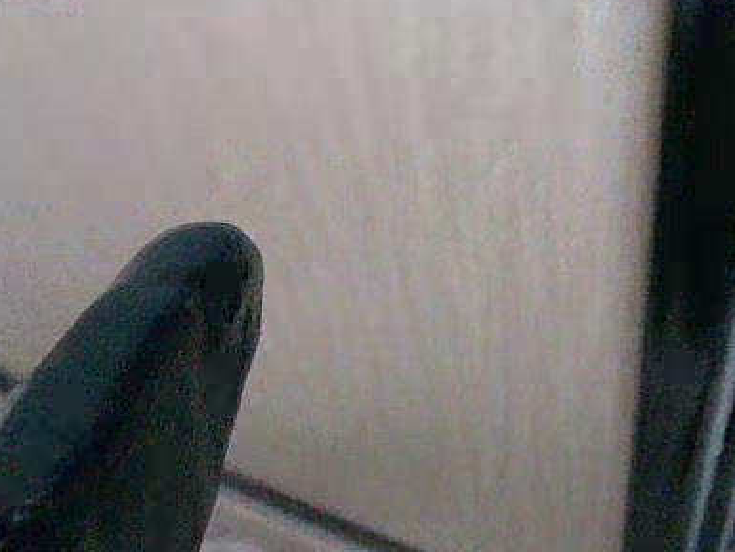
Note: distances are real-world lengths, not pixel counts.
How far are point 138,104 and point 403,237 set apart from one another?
0.15 meters

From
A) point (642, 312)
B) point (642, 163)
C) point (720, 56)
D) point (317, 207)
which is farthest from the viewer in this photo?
point (317, 207)

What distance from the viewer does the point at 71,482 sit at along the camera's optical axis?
0.06 m

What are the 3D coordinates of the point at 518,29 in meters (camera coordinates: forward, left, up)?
(0.256, -0.051, 0.084)

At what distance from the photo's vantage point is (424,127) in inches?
12.33

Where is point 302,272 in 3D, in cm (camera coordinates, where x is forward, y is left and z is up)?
(44.0, 3.5, 0.2)

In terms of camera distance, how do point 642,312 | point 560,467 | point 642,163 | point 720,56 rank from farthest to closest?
point 560,467 → point 642,312 → point 642,163 → point 720,56

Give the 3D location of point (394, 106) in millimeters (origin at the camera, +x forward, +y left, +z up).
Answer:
(313, -11, 69)

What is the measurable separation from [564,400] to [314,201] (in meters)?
0.17

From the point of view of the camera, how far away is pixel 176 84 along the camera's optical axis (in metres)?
0.37

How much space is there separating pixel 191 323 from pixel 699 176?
0.23 metres

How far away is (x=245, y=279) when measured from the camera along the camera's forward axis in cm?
9.5

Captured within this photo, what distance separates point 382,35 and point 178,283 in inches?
9.05

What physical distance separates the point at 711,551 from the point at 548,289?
0.27m

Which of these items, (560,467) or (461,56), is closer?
(461,56)

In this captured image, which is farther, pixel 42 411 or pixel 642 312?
pixel 642 312

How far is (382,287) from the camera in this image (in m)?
0.41

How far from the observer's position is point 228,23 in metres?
0.33

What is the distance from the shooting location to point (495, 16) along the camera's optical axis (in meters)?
0.26

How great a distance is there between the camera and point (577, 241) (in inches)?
12.41

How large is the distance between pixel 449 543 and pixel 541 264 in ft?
1.22

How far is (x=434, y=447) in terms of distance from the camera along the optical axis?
520 mm

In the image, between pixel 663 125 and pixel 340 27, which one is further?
pixel 340 27
